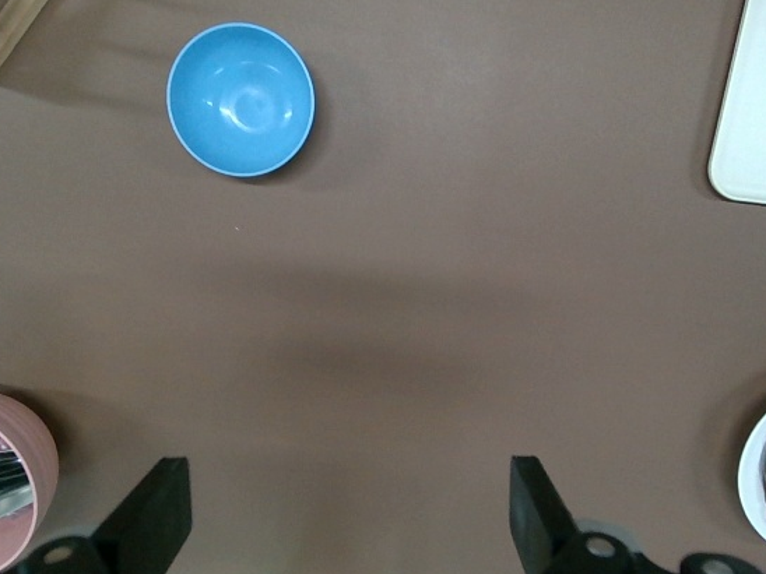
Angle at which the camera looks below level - 77 degrees
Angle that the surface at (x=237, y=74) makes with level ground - 22 degrees
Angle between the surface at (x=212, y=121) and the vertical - 57 degrees
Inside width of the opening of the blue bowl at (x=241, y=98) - 12.2 cm
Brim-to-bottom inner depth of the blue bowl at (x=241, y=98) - 3.8 cm
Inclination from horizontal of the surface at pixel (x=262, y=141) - 17 degrees
